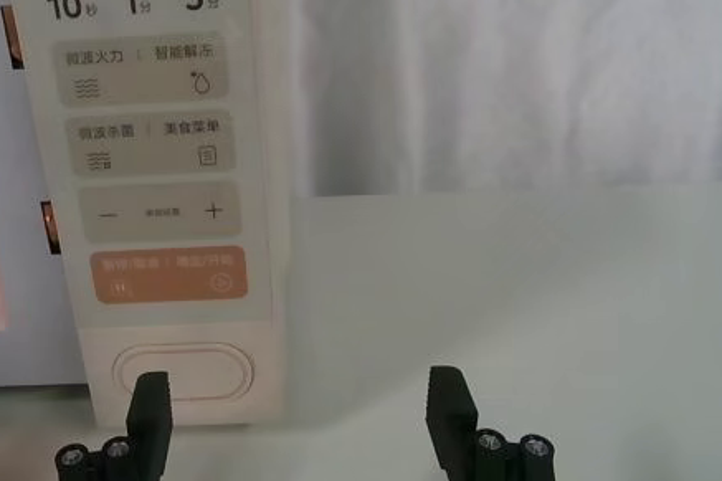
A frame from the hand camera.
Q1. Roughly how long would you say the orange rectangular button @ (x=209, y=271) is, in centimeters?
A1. I'd guess 5.9 centimeters.

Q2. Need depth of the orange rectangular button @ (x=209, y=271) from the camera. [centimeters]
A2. 24.8 centimeters or so.

